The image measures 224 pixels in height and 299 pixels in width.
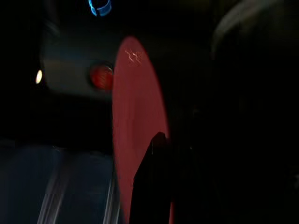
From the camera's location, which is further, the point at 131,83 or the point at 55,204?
the point at 55,204

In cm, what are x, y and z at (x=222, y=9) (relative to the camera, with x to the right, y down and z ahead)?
(11.5, -16.4, 30.2)

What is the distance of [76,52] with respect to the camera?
0.832 ft

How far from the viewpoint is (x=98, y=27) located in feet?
0.858

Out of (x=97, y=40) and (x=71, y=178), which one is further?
(x=71, y=178)

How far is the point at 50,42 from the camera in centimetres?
24.9

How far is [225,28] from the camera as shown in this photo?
281mm

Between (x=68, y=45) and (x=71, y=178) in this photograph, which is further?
(x=71, y=178)

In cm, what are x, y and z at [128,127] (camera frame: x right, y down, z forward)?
(-2.7, 1.9, 22.7)

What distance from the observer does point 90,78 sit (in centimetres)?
27.0

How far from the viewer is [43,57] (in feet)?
0.838

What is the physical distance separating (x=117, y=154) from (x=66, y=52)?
0.155 meters

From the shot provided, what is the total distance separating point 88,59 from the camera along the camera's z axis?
0.257 m

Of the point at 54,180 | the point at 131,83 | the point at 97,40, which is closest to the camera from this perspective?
the point at 131,83

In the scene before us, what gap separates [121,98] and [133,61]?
0.202 feet

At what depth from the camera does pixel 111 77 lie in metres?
0.266

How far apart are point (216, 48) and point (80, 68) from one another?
0.670 ft

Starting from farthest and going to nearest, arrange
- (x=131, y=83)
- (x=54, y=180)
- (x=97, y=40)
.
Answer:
(x=54, y=180) → (x=97, y=40) → (x=131, y=83)

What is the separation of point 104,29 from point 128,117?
0.429 ft

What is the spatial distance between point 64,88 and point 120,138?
12.1 cm

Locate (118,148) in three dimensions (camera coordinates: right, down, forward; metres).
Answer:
(-0.043, 0.050, 0.254)

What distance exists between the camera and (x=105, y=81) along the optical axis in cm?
27.1

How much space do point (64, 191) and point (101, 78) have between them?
0.201 meters
